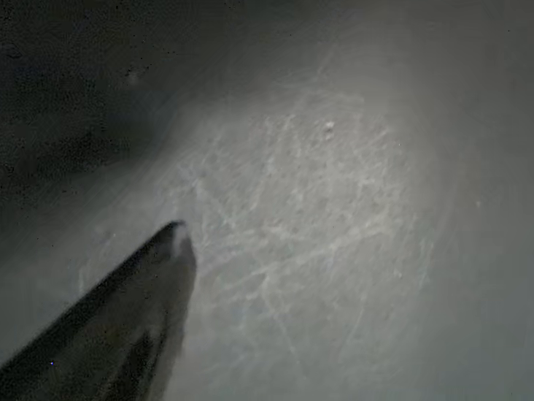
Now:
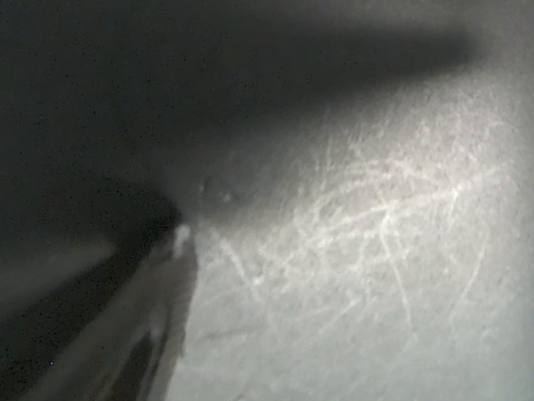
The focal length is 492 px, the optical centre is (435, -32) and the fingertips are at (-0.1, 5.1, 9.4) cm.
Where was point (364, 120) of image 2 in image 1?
[235, 196]
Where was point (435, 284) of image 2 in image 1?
[321, 330]
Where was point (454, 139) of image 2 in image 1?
[328, 200]
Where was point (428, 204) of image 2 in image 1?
[307, 261]
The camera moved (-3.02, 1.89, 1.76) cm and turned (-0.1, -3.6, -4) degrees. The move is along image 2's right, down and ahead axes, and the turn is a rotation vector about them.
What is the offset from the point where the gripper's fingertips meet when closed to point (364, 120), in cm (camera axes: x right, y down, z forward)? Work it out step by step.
In image 1: (235, 196)
Lens distortion: small
Without the rotation = (235, 196) rotated by (0.1, 3.6, 4) degrees = (255, 176)
Parallax in x = 255 - 364 = -109 px
Pixels from centre = 255 - 435 = -180 px
Depth = (focal length × move right - pixels from centre × move ahead) / parallax = (492 × (-3.02) - (-180) × 1.76) / (-109) = (-1485.84 - (-316.8)) / (-109) = -1169.04 / (-109) = 10.7 cm
Right of the camera ≈ -1.6 cm
Down from the camera ≈ 3.1 cm
From the fingertips = (right, down, depth) - fingertips = (-1.6, 3.1, 10.7) - (-0.1, 5.1, 9.4) = (-1.5, -2.0, 1.3) cm
Is that point where the fingertips would close? no
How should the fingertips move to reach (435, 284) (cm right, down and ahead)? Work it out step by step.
In image 1: (321, 330)
Lens distortion: small
Without the rotation = (321, 330) rotated by (0.1, 3.6, 4) degrees = (329, 316)
Parallax in x = 329 - 435 = -106 px
Pixels from centre = 329 - 435 = -106 px
Depth = (focal length × move right - pixels from centre × move ahead) / parallax = (492 × (-3.02) - (-106) × 1.76) / (-106) = (-1485.84 - (-186.56)) / (-106) = -1299.28 / (-106) = 12.3 cm
Right of the camera ≈ 0.0 cm
Down from the camera ≈ 7.4 cm
From the fingertips = (right, down, depth) - fingertips = (0.0, 7.4, 12.3) - (-0.1, 5.1, 9.4) = (0.1, 2.3, 2.9) cm
Is that point where the fingertips would close? no
